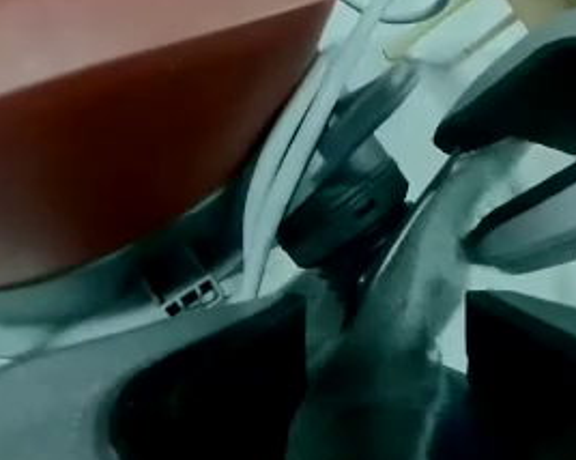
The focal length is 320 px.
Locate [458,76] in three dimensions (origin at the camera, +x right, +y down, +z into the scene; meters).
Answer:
(0.497, -0.448, 0.791)

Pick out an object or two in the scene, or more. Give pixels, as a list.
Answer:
- red vacuum cleaner lid (29, 56)

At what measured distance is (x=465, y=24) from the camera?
89.3cm

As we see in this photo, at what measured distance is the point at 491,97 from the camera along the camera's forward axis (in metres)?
0.11

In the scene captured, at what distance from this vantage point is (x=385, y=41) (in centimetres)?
71.7

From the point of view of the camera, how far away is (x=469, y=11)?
938 millimetres

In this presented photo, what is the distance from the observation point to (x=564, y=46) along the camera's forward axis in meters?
0.09

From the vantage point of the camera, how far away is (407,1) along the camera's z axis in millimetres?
803

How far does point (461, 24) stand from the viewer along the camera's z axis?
0.88 meters

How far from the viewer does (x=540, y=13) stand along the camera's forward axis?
342mm
